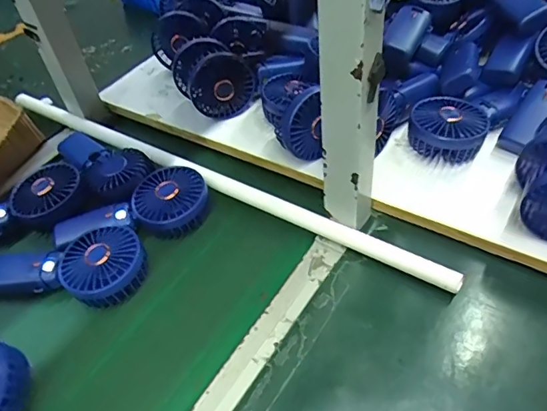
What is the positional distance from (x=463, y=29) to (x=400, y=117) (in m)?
0.178

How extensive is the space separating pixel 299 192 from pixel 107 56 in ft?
1.664

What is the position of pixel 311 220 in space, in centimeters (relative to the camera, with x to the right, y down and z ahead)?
(4.1, 1.7, 53.0)

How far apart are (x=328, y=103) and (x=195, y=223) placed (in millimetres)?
226

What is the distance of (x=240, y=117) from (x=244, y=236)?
20.0 cm

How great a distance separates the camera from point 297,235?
21.05 inches

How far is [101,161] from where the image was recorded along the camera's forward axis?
0.612 metres

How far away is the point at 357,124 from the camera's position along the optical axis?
0.413m

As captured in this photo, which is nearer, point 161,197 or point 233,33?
point 161,197

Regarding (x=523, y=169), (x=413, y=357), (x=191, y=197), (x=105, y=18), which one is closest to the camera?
(x=413, y=357)

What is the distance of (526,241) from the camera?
0.480 meters

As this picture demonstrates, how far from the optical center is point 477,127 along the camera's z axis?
1.800ft

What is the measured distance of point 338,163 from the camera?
45.7 cm

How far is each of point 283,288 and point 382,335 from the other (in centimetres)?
11.1

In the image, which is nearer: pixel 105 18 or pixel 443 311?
pixel 443 311

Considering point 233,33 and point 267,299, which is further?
point 233,33

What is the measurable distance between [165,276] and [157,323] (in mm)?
54

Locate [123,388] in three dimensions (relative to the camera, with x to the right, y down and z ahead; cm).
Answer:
(-13.8, 16.9, 44.5)

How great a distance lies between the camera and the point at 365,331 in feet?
1.484

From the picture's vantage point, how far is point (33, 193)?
579 mm

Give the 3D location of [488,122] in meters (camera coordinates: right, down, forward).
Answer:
(0.247, -0.095, 0.553)

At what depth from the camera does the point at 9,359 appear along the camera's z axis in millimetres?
412

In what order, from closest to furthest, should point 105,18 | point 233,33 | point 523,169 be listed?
1. point 523,169
2. point 233,33
3. point 105,18
